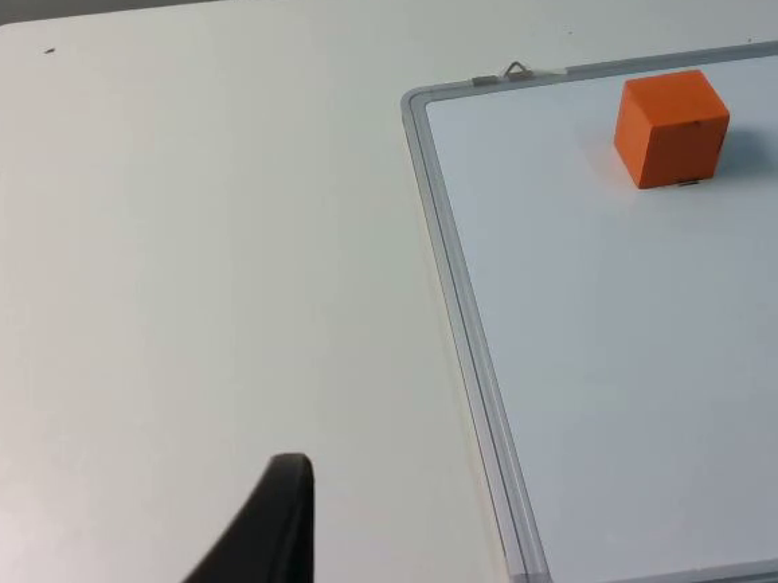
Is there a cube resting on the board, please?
Yes, there is.
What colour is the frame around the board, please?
The frame around the board is grey.
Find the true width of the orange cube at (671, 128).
Probably around 7.3 cm.
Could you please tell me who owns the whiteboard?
I'm sorry, but I can't tell who owns the whiteboard from this photo.
